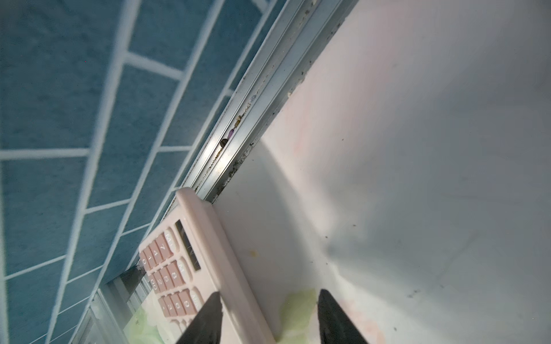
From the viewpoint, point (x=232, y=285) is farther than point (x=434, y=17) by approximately 36 millimeters.
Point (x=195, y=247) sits 113 millimeters from the camera.
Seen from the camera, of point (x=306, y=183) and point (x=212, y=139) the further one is point (x=212, y=139).
